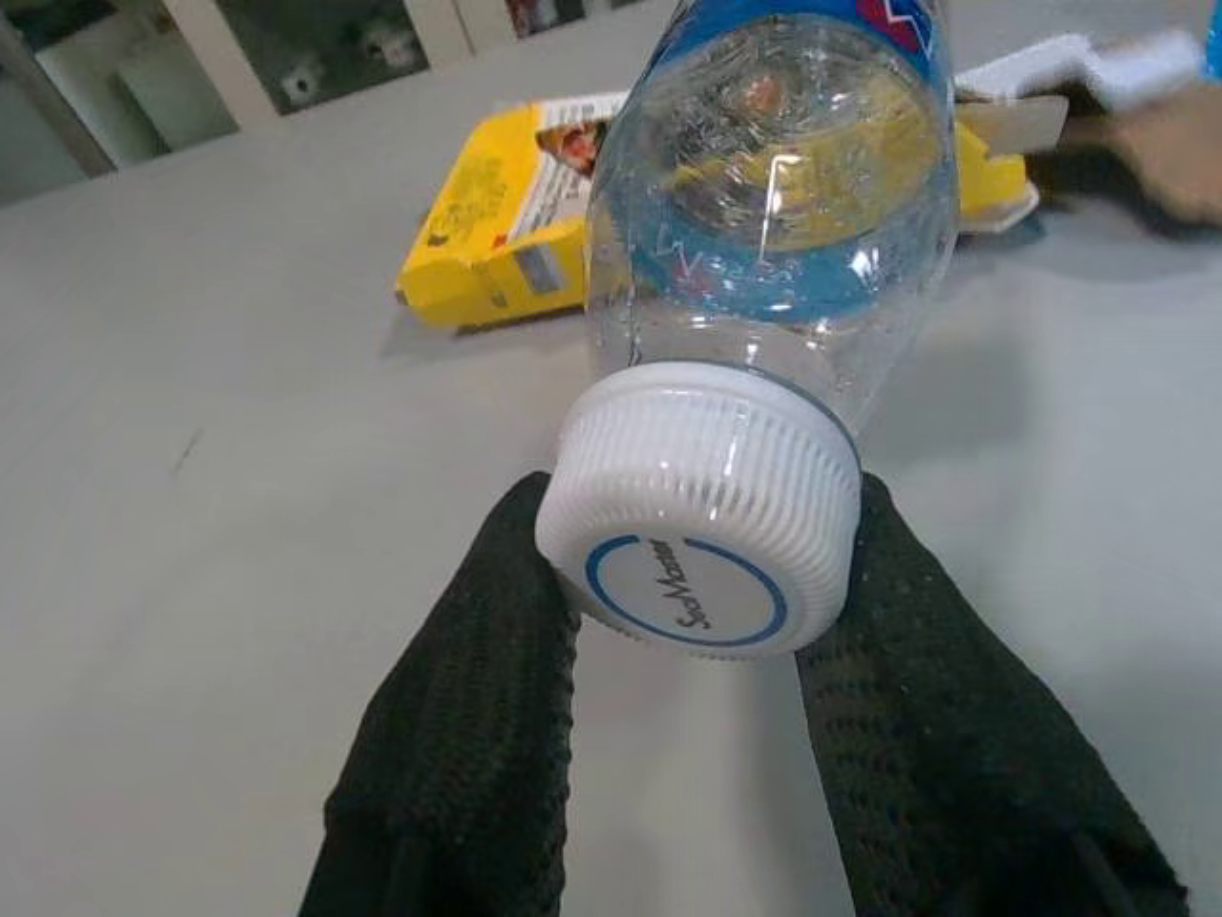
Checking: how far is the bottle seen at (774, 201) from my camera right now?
10.1 centimetres
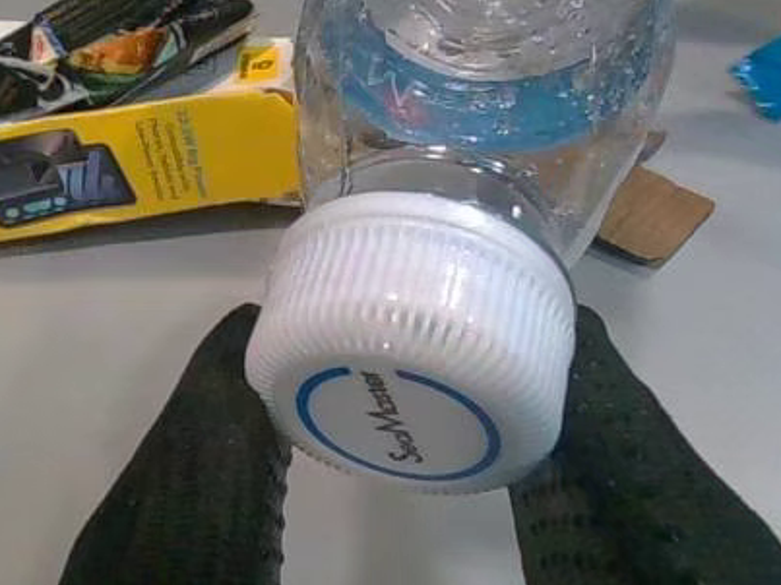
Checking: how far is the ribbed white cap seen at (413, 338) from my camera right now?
6.5 centimetres
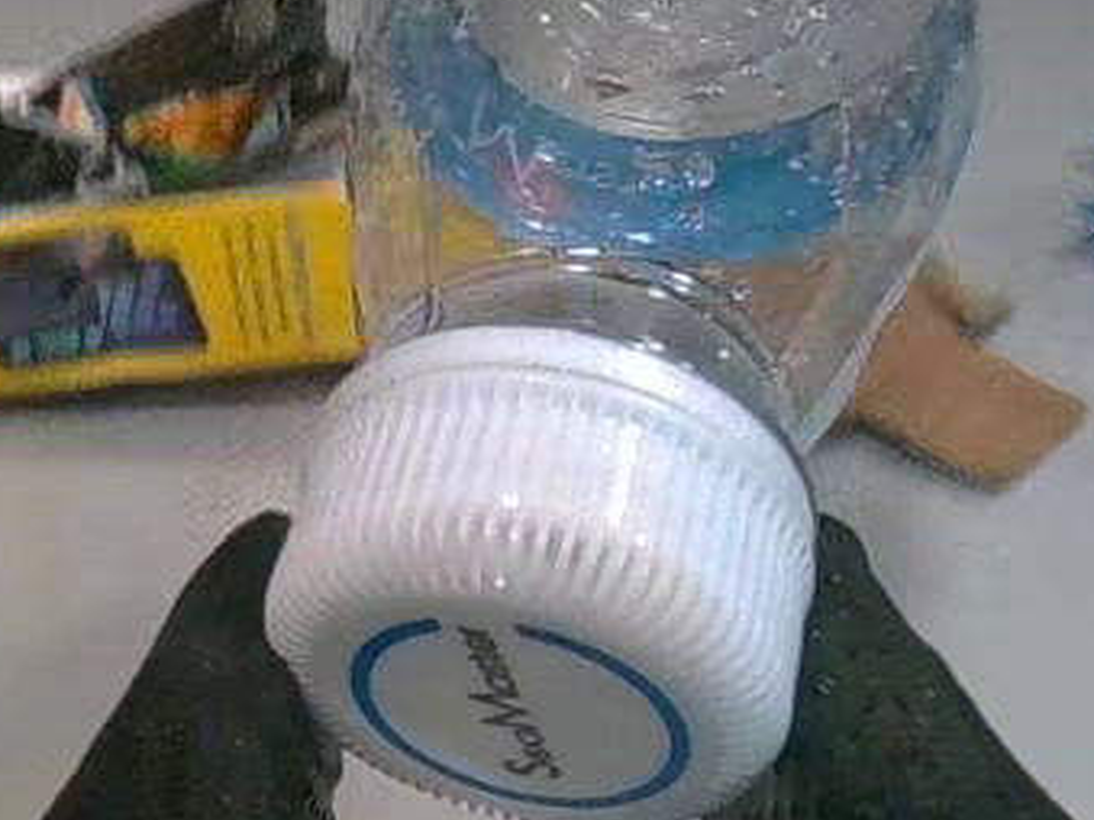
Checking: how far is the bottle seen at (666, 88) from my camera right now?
9.8 centimetres
